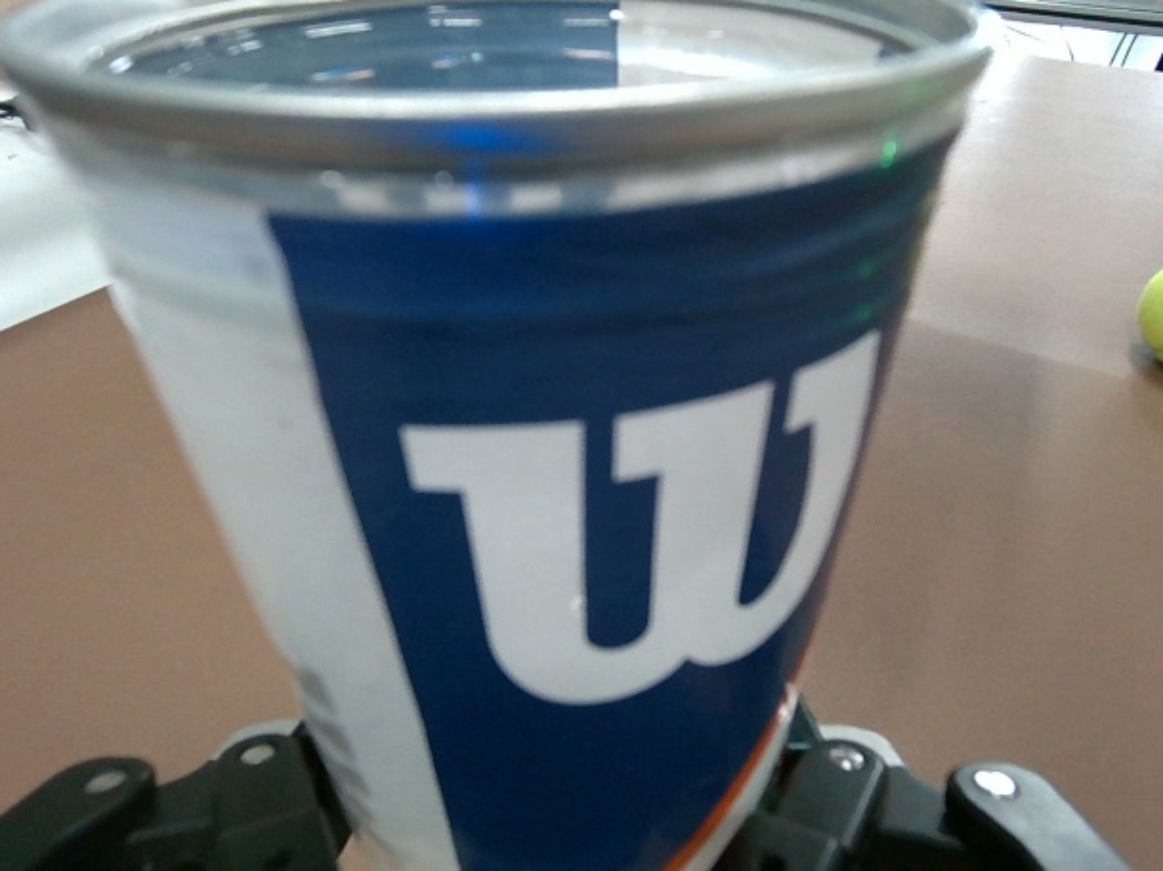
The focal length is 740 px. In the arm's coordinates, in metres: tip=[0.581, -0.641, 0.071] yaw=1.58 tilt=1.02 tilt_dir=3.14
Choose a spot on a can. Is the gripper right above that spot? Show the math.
Can: pixel (573, 451)
Spot straight below the gripper: (576, 841)
Error right in the picture ~ 0.006 m
Error up in the picture ~ -0.046 m (as if seen from straight overhead; perspective puts the point's pixel above the landing spot)
Picture right, in the arm's axes = (cos(yaw), sin(yaw)) = (cos(1.58), sin(1.58)) = (-0.009, 1.000)
Picture up, in the arm's axes = (-sin(yaw), cos(yaw)) = (-1.000, -0.009)
Move = error right * picture right + error up * picture up = 0.006 * (-0.009, 1.000) + (-0.046) * (-1.000, -0.009) = (0.046, 0.006) m
Target = tip + move = (0.581, -0.641) + (0.046, 0.006) = (0.627, -0.635) m
Distance to move = sqrt(0.046**2 + 0.006**2) = 0.046 m
Lined up (within 0.02 m)? 0.046 >= 0.02, so no
